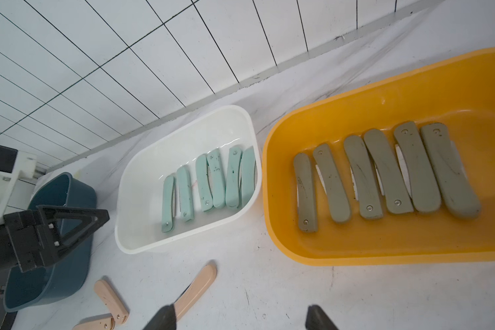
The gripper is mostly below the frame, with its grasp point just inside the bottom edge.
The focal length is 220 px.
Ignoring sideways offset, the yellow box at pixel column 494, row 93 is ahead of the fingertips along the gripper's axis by 6.5 in.
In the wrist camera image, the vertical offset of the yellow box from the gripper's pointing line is 2.8 in up.
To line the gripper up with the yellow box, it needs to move 9.3 in to the right.
